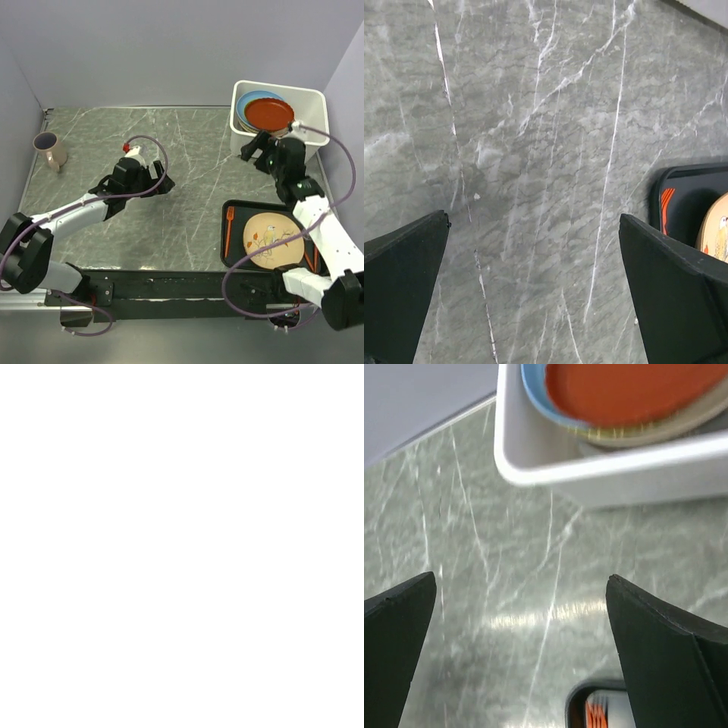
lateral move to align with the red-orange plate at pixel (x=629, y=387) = right 9.3cm
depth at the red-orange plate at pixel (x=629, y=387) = 26.2cm
